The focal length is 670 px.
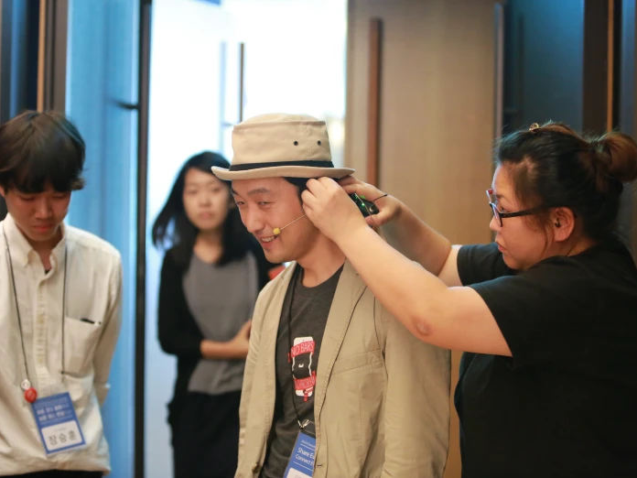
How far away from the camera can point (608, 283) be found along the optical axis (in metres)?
1.28

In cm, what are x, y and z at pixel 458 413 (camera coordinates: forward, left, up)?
(154, -32, -40)

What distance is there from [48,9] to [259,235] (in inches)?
67.5

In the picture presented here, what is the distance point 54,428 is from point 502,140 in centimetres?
147

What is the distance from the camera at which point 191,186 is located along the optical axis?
2858 millimetres

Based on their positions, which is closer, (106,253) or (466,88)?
(106,253)

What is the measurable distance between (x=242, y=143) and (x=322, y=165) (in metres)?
0.19

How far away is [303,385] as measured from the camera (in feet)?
5.02

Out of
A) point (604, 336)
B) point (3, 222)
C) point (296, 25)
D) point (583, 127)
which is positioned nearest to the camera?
point (604, 336)

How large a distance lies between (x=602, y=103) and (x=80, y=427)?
84.1 inches

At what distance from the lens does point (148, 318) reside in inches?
125

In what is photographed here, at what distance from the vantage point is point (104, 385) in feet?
7.49

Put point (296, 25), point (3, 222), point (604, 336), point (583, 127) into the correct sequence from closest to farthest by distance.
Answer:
1. point (604, 336)
2. point (3, 222)
3. point (583, 127)
4. point (296, 25)

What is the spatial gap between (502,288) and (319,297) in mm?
465

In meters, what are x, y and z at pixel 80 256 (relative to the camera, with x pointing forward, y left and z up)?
(2.18, 0.77, -0.06)

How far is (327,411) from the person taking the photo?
4.73 ft

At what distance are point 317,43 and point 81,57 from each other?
1.06 metres

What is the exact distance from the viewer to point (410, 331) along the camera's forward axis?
141 cm

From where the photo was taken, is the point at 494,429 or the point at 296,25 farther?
the point at 296,25

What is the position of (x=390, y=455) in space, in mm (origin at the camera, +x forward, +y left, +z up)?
(1372, -146, -439)

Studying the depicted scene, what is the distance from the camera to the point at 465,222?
3230 mm

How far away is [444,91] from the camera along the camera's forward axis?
10.5 ft
